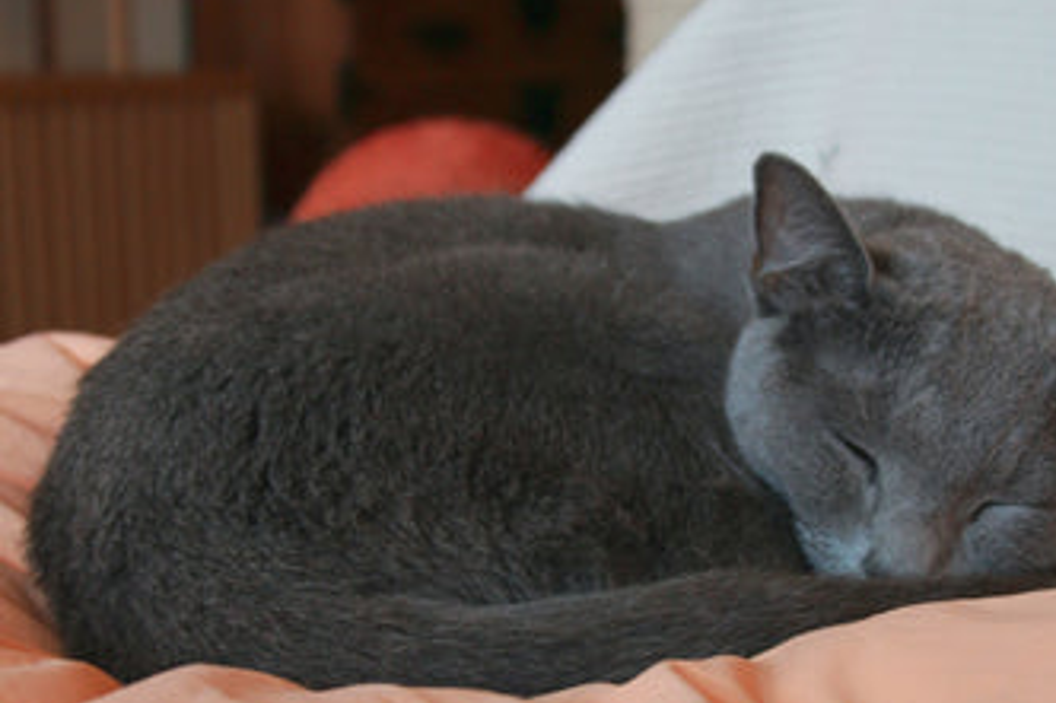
### Give me the range from the camera to the wooden drawer near (x=481, y=14).
A. 6 feet
B. 11 feet
B.

